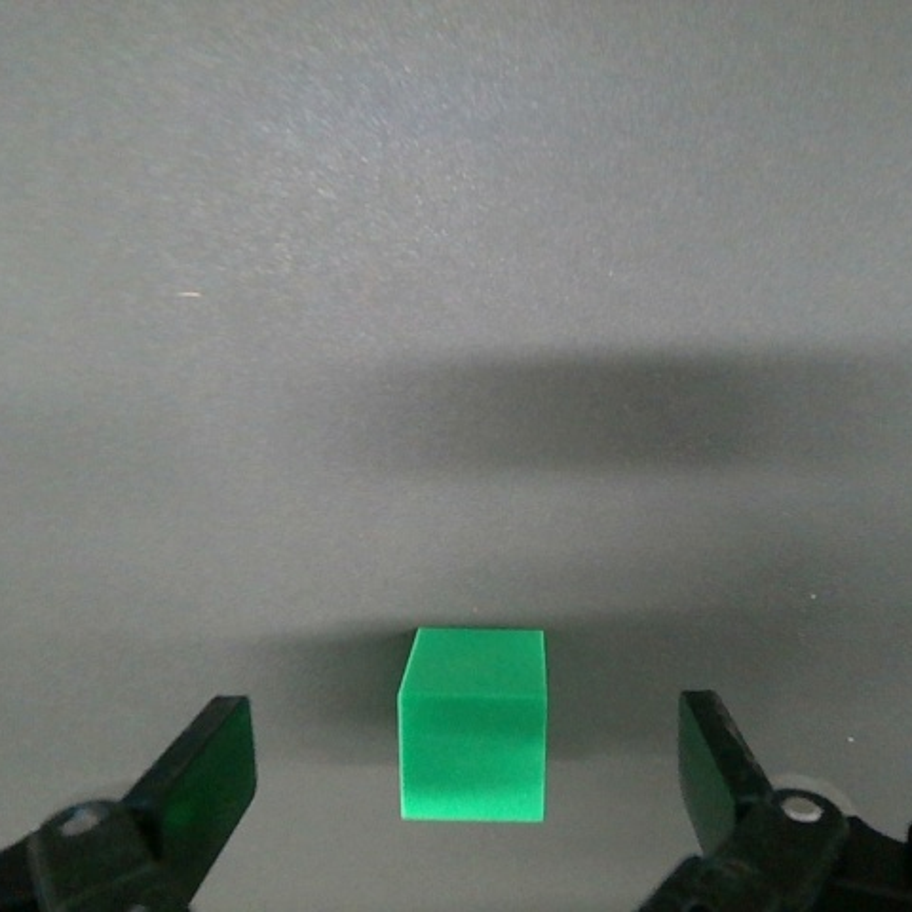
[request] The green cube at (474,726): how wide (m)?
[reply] 0.034 meters.
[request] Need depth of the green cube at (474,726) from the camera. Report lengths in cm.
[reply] 17.1 centimeters.
